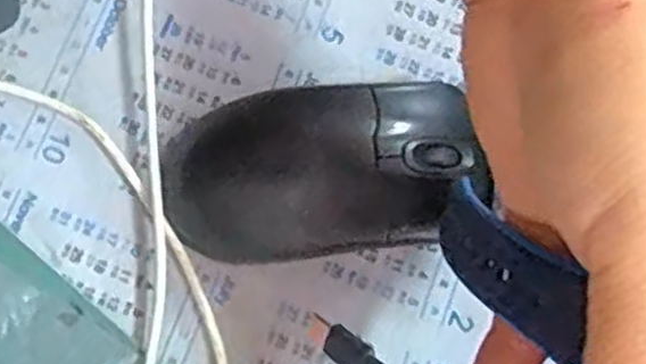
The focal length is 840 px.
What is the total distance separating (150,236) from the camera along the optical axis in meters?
0.295

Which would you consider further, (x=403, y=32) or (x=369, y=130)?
(x=403, y=32)

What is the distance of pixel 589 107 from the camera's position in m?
0.151

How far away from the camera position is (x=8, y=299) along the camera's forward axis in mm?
284

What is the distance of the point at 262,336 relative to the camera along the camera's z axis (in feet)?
0.963

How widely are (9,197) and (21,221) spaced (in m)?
0.010

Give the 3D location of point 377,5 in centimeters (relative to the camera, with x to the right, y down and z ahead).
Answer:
(2.0, -6.7, 31.8)

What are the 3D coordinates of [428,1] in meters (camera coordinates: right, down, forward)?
(0.039, -0.068, 0.319)

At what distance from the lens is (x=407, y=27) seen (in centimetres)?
31.8

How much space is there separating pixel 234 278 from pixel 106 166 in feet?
0.201

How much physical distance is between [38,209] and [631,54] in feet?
0.700

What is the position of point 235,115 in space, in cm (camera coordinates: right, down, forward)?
(-3.0, -2.3, 28.8)

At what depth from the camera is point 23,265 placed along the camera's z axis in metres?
0.286

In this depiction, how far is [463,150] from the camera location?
0.288 meters

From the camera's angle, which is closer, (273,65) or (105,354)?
(105,354)

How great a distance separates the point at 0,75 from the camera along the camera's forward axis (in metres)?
0.301

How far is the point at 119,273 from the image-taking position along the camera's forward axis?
0.960 ft

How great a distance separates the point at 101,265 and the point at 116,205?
22 millimetres

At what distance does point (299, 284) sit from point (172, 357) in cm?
5.0

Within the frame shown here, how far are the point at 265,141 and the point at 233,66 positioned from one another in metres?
0.040
